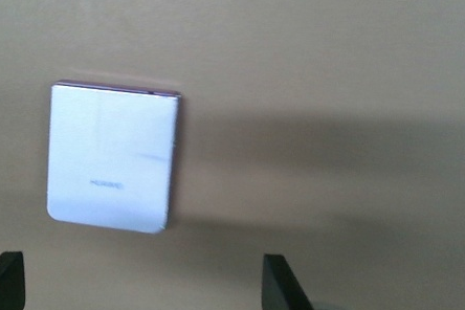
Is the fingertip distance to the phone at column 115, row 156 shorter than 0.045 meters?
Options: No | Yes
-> No
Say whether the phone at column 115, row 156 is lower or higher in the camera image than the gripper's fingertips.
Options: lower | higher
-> higher
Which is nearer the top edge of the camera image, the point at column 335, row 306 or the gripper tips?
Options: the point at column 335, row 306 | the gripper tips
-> the gripper tips
